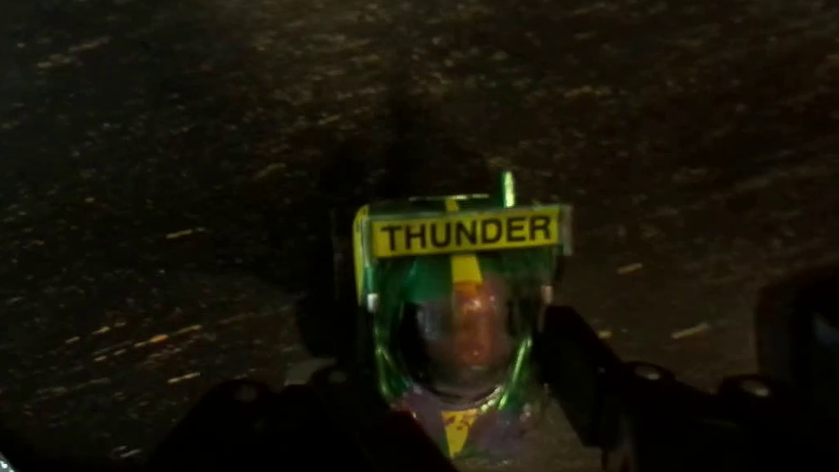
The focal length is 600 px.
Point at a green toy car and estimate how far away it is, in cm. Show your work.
Pixel: (456, 253)
Edge pixels: (461, 196), (468, 456)
Apparent size = √((468 - 461)² + (456 - 196)²) = 260 px
Real size ≈ 7.1 cm
Distance from the camera = focal length · real size / apparent size = 600 · 7.1 / 260 = 16.4 cm
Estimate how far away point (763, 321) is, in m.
0.234
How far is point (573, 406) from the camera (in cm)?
14.6
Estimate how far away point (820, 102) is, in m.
0.217
